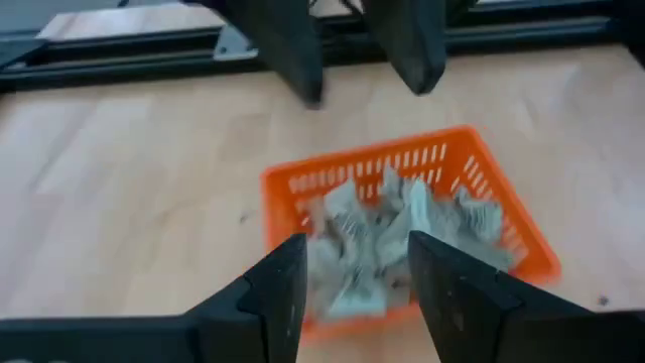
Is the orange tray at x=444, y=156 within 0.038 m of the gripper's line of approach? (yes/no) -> No.
